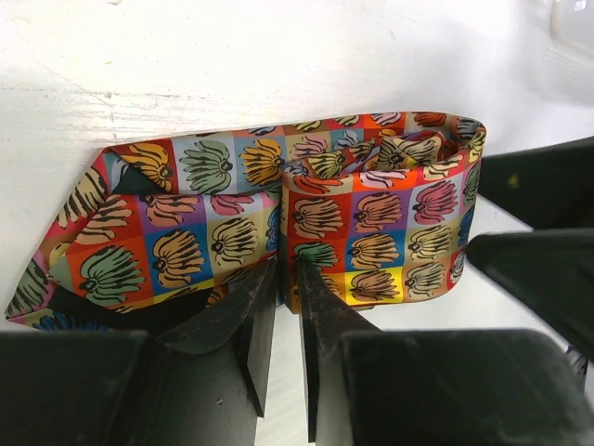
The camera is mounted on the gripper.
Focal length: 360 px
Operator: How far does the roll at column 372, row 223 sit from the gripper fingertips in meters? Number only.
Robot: 0.040
